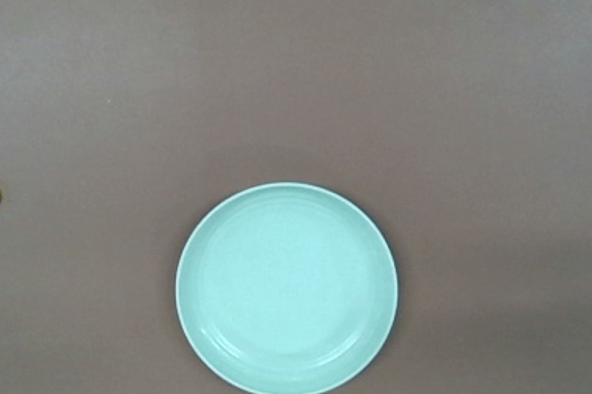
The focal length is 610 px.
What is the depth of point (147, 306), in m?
0.569
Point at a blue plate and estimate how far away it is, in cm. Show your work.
Position in the image: (285, 276)
Edges: (176, 291), (396, 291)
Apparent span = 396 - 176 = 220 px
True span: about 19.7 cm
Depth = focal length * true span / apparent span = 610 * 19.7 / 220 = 54.6 cm
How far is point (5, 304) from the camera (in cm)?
57.5
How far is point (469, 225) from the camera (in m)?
0.545
